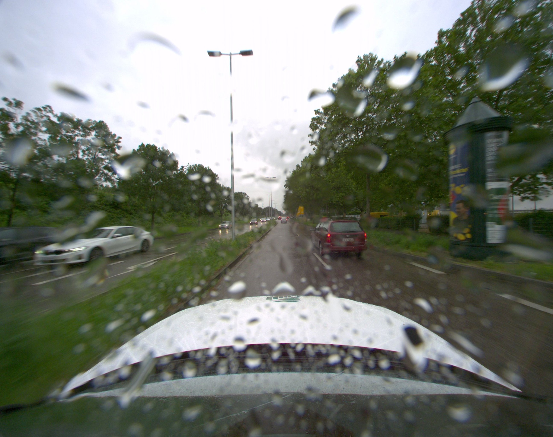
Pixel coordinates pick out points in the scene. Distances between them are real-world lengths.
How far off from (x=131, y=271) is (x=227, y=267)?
8.15ft

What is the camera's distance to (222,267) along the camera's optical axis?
5.74 meters

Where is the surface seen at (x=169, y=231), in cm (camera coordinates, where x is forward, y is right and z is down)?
(2537, -1358, 174)

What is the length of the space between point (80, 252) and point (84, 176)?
762cm

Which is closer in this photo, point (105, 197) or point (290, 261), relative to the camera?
point (290, 261)

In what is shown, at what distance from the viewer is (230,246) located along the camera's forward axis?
7931 mm

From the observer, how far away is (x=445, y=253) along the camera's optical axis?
752cm

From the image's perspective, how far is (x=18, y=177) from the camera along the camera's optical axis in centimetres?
1155

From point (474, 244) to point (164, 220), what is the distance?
4139cm

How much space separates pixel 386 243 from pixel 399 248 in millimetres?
1343

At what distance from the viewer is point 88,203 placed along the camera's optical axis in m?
24.2

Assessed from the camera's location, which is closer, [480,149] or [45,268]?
[480,149]

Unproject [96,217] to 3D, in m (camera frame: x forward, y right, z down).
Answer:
(25.26, -22.50, 0.05)

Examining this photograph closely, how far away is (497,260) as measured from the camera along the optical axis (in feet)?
18.4

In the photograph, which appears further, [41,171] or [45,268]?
[41,171]

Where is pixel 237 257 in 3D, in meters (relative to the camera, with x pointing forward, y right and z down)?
(7.44, -1.56, 1.42)

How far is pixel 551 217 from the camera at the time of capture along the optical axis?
10.7 m

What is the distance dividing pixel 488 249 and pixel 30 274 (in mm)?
14500

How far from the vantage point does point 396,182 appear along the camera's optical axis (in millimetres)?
17899

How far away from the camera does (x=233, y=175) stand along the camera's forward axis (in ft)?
35.8

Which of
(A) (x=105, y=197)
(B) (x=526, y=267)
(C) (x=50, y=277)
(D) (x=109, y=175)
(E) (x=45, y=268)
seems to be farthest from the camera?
(A) (x=105, y=197)

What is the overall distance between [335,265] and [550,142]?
16615mm

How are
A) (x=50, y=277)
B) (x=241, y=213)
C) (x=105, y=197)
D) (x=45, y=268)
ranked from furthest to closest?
(x=241, y=213)
(x=105, y=197)
(x=45, y=268)
(x=50, y=277)
